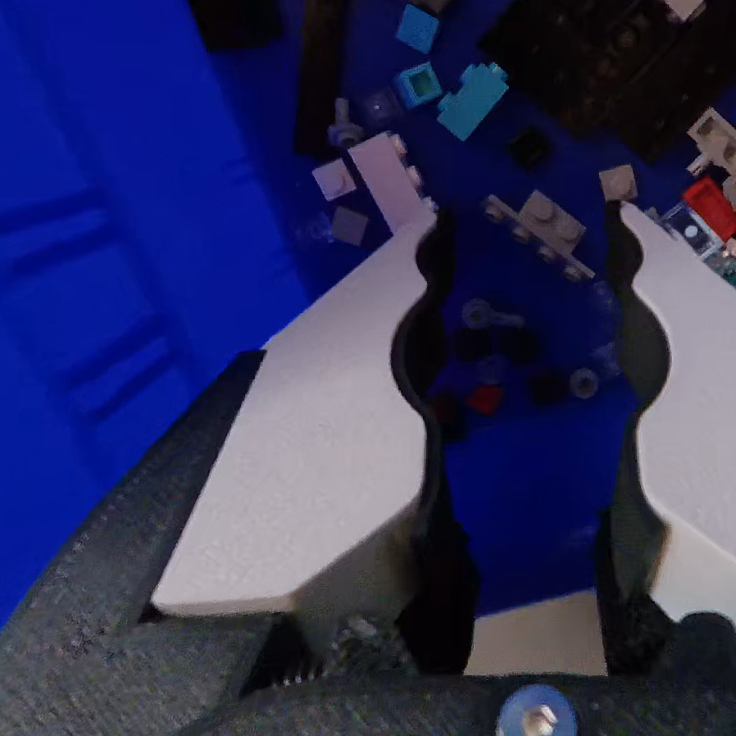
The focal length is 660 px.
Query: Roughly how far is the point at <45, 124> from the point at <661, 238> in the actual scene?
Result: approx. 0.102 meters
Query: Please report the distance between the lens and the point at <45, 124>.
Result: approx. 0.115 meters
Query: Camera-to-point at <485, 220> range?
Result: approx. 0.158 meters
